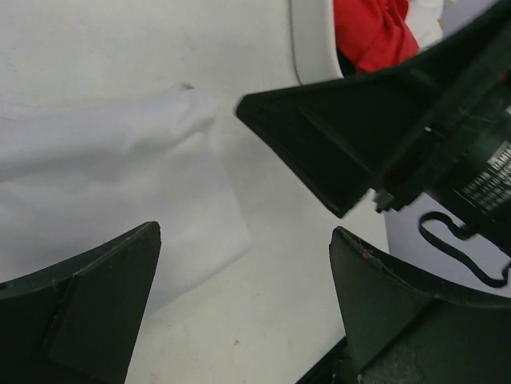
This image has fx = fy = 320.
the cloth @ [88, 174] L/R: left
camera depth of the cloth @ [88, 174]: 264 mm
